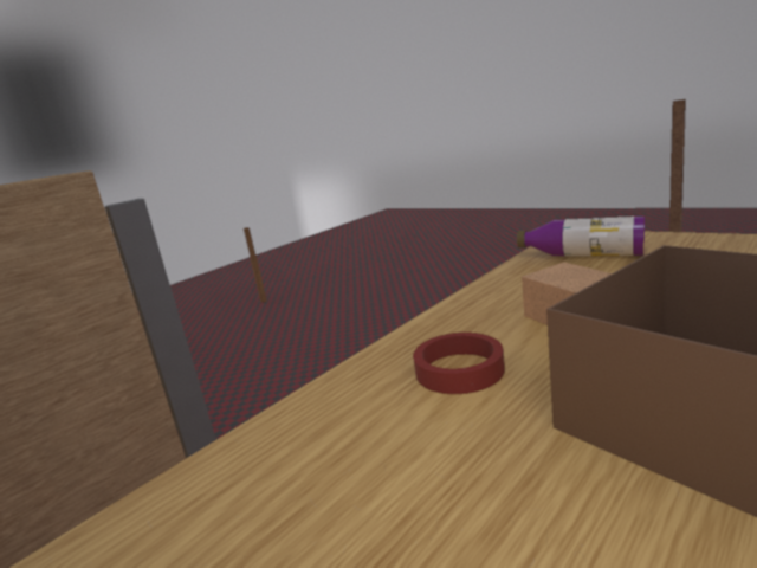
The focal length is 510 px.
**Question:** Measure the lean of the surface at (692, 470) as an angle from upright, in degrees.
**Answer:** 0

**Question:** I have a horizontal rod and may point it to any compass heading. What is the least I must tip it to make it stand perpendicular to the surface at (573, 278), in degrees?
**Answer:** 90

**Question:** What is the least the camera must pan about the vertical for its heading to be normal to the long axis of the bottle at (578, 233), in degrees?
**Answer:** 27

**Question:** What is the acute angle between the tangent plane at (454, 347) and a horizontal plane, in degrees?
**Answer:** 90

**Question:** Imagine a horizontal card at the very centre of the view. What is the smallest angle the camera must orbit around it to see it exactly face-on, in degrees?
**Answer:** 72

